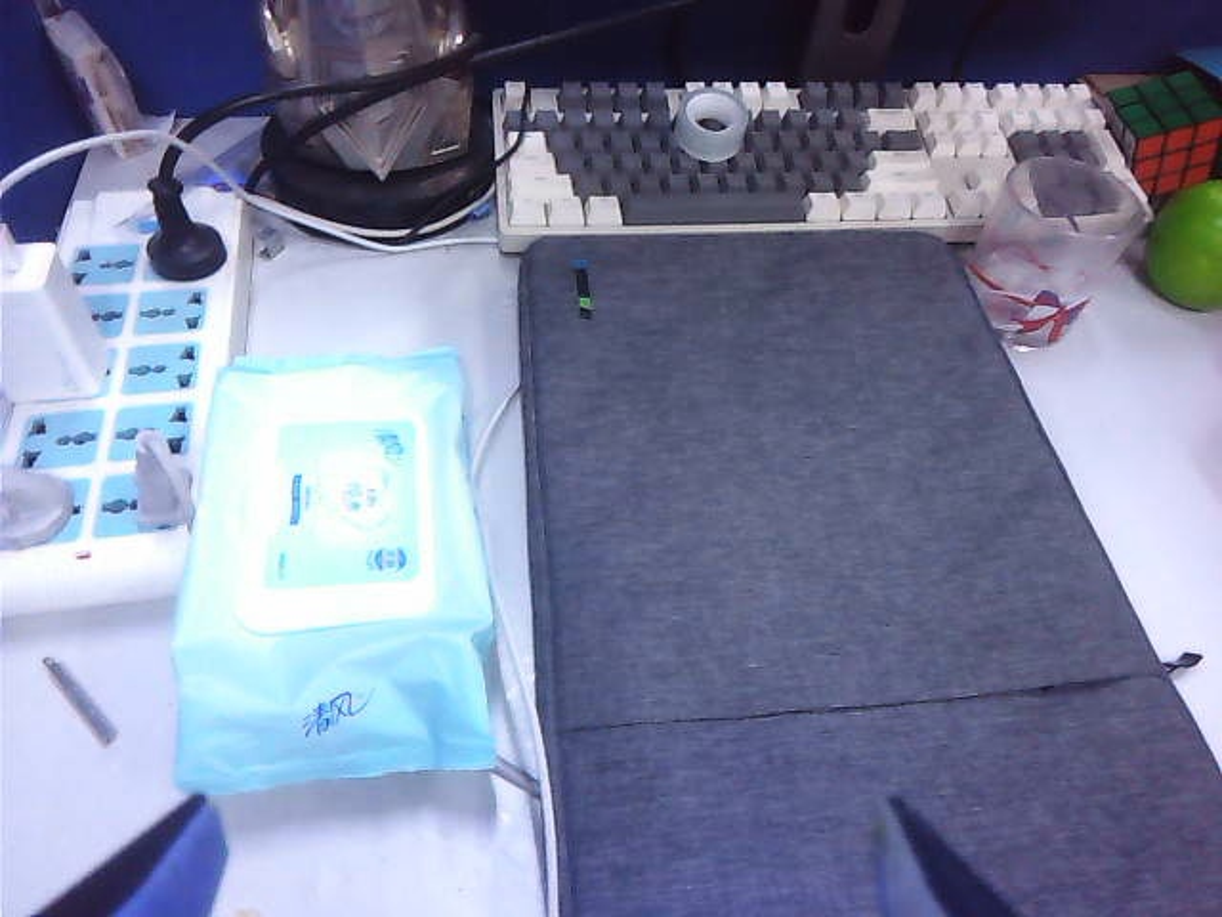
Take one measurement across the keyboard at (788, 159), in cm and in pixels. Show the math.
True span ≈ 42.9 cm
Edge pixels: (500, 167), (1119, 151)
Span in pixels = sqrt((1119 - 500)^2 + (167 - 151)^2) = 619 px
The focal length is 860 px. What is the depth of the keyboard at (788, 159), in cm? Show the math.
Distance = focal length * true span / span in pixels = 860 * 42.9 / 619 = 59.6 cm
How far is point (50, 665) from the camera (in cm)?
36.7
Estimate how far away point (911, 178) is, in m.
0.578
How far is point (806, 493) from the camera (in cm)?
43.4
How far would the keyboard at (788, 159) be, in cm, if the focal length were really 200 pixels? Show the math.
Distance = focal length * true span / span in pixels = 200 * 42.9 / 619 = 13.9 cm
